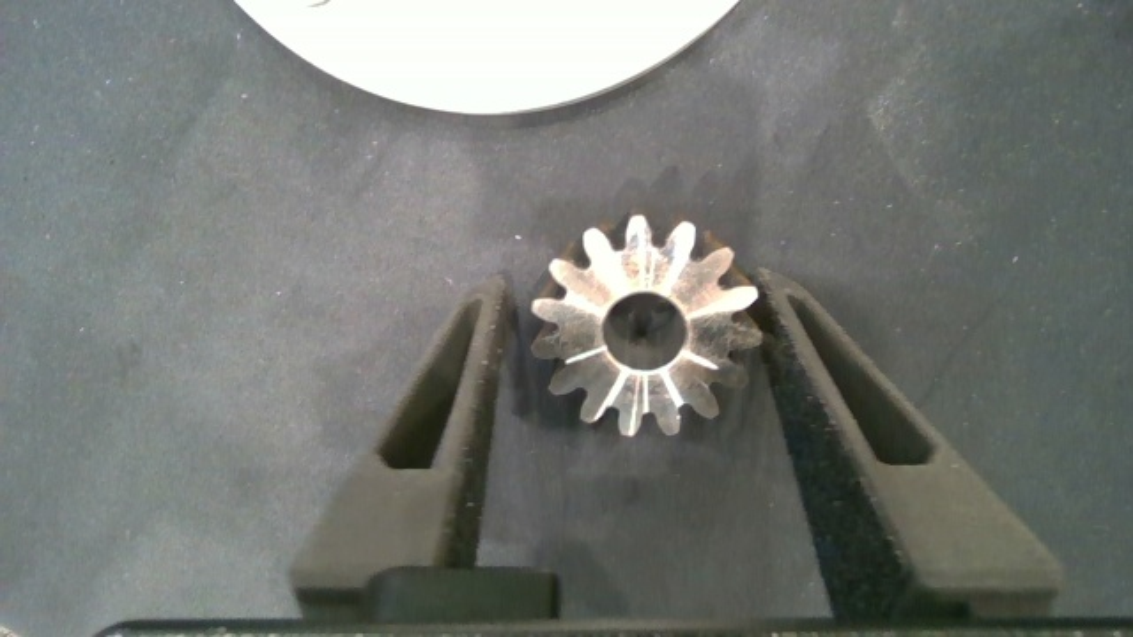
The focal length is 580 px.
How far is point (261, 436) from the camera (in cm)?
14.9
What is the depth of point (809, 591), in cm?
14.4
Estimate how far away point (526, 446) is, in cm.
14.1
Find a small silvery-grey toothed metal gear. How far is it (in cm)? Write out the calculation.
Pixel: (643, 342)
Edge pixels: (558, 325), (755, 325)
Span in pixels = 755 - 558 = 197 px
True span ≈ 3.7 cm
Depth = focal length × true span / span in pixels = 580 × 3.7 / 197 = 10.9 cm
